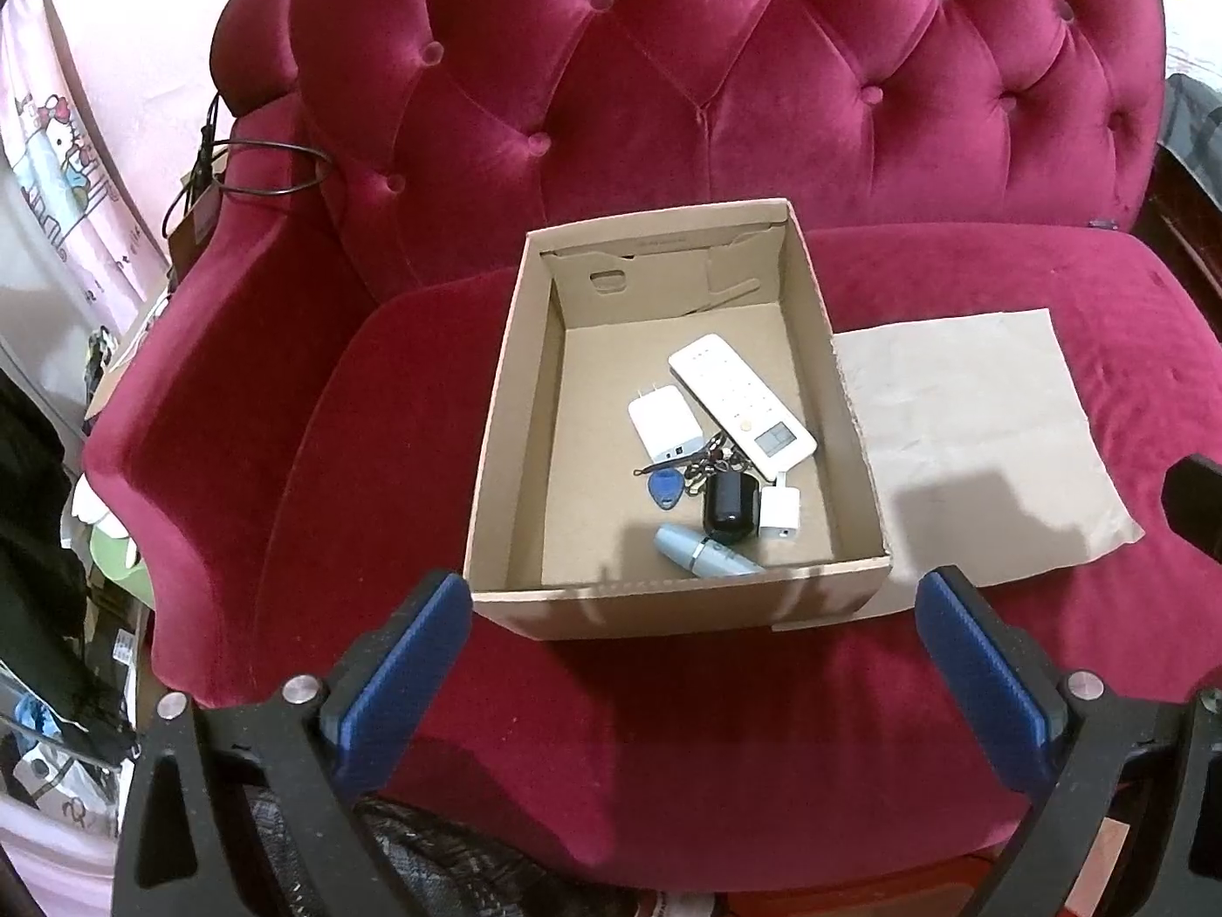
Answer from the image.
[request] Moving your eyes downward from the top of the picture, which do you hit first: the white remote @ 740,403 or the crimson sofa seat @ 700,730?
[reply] the white remote
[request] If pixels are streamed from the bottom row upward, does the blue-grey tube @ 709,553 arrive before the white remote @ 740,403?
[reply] yes
